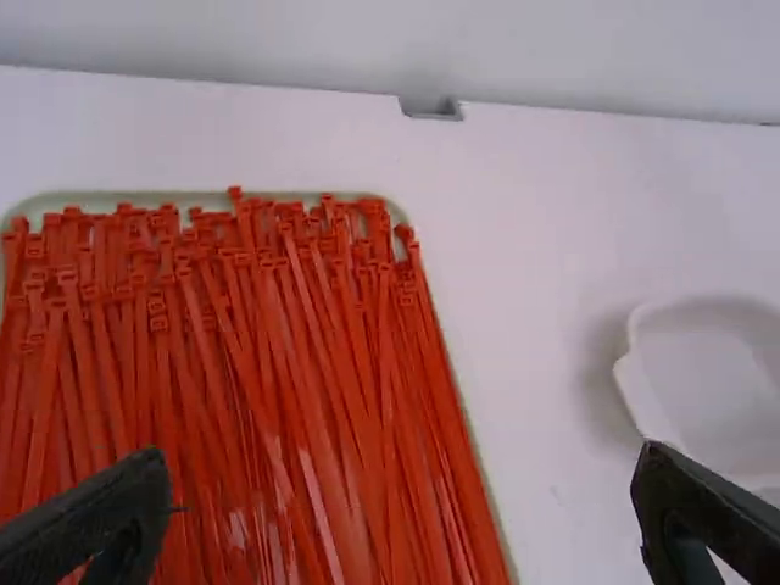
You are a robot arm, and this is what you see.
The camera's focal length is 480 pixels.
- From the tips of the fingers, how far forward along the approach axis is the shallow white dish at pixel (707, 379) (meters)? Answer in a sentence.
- Along the gripper's pointing direction, the shallow white dish at pixel (707, 379) lies ahead of the fingertips by 0.25 meters.
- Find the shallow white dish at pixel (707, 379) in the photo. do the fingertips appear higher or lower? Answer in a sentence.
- In the photo, the fingertips appear lower than the shallow white dish at pixel (707, 379).
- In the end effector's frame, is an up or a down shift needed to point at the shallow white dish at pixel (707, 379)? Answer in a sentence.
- In the gripper's own frame, pointing straight at the shallow white dish at pixel (707, 379) requires the gripper to move down.
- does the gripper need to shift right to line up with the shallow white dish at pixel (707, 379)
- Yes.
